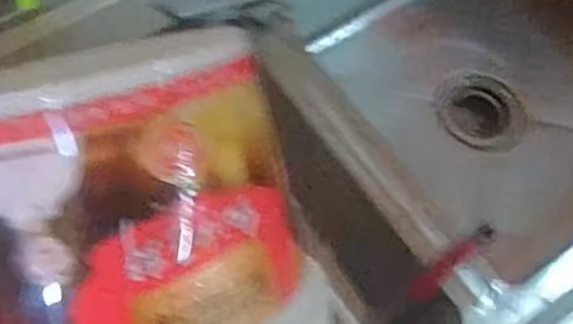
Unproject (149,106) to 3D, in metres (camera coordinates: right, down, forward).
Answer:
(-0.072, -0.029, 0.362)

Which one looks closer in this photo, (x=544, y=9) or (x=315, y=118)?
(x=315, y=118)

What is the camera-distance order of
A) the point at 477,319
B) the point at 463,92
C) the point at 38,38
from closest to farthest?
the point at 477,319
the point at 38,38
the point at 463,92

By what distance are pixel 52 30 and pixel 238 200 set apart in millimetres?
381

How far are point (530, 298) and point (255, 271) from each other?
33.3 cm

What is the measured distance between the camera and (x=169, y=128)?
0.368 m

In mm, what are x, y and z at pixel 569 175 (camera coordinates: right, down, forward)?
(418, 18, 1071)

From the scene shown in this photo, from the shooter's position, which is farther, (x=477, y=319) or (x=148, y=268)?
(x=477, y=319)

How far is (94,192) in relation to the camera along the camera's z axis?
356mm

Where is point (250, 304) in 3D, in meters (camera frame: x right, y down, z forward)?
(-0.021, 0.080, 0.403)

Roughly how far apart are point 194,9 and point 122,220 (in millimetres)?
391

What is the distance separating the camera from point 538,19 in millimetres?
1033

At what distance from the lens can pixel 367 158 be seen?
672 mm

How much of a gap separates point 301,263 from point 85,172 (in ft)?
0.521

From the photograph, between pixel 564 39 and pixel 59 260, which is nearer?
pixel 59 260

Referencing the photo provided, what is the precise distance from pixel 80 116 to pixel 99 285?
0.294 ft

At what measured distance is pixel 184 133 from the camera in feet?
1.228

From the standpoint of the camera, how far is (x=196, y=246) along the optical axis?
1.251ft

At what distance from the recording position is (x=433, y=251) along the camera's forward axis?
0.632 meters

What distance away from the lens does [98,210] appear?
35.9 centimetres

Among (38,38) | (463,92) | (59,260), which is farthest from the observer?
(463,92)

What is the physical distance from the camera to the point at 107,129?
35.3 centimetres

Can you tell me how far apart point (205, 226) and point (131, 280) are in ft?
0.159
